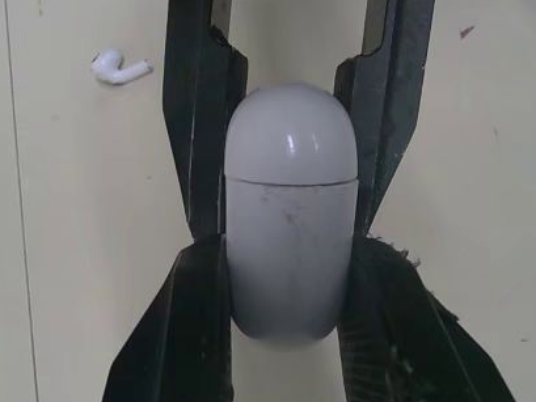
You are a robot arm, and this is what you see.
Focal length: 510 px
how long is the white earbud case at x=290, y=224 Probably 1.6 in.
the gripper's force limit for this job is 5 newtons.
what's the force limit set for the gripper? the gripper's force limit is 5 newtons.
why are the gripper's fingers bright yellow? they aren't yellow, the gripper's fingers are black or very dark.
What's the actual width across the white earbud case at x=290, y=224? Looks like 0.8 in.
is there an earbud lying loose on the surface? yes, there's a white earbud lying on the surface at the upper left.
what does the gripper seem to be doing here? gripping a white earbud case
